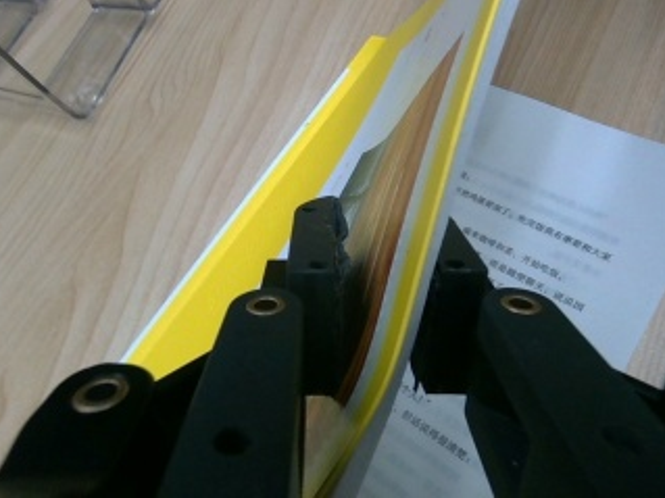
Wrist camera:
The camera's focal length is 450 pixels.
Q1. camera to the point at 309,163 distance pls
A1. approx. 197 mm

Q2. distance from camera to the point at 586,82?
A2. approx. 185 mm

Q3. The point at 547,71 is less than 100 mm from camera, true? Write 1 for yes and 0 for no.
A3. 0

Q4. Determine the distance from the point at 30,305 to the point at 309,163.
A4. approx. 147 mm

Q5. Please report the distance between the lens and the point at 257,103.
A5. approx. 225 mm

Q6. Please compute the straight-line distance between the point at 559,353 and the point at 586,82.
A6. approx. 166 mm

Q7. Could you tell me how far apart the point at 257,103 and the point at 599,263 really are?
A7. approx. 167 mm

